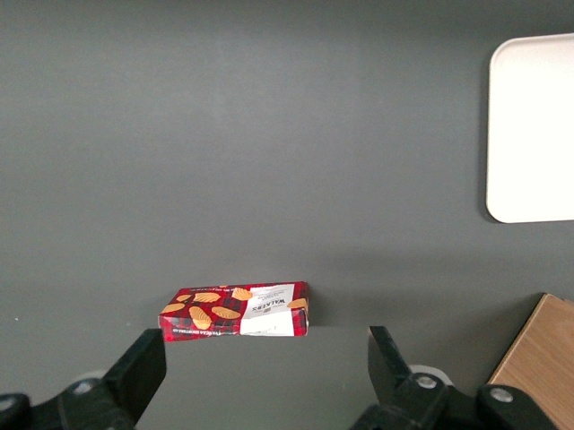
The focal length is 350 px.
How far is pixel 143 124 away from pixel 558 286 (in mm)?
707

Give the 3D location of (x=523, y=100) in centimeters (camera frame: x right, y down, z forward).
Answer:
(34.6, -17.6, 51.2)

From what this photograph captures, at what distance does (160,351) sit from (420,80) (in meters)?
0.518

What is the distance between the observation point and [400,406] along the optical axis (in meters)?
0.091

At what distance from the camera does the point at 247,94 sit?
53.0 cm

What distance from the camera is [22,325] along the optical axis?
0.612 metres

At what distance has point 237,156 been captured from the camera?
0.546 meters

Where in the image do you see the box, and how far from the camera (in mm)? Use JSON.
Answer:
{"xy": [238, 311], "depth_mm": 510}

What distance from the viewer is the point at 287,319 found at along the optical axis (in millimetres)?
479

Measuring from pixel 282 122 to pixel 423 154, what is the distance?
22.3 centimetres

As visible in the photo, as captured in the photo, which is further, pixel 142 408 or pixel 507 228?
pixel 507 228

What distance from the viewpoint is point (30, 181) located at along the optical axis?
569 mm

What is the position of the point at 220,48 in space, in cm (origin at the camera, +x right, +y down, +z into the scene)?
(-10.5, -25.8, 52.1)

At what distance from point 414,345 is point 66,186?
63.4 centimetres

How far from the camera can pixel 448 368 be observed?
58.4 centimetres

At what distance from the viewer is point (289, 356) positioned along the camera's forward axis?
0.596m

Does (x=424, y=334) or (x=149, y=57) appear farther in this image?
(x=424, y=334)
